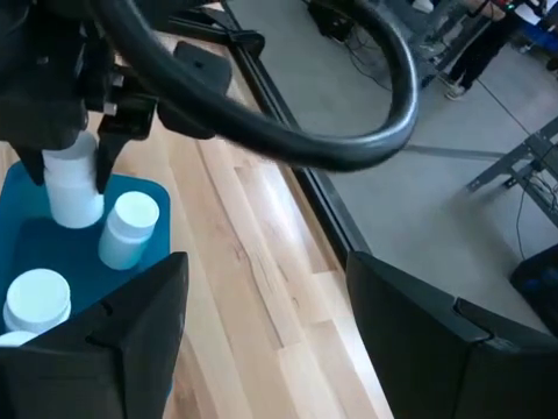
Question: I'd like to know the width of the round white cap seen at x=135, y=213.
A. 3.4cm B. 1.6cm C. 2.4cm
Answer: A. 3.4cm

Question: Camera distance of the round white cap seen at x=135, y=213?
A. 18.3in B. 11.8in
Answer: B. 11.8in

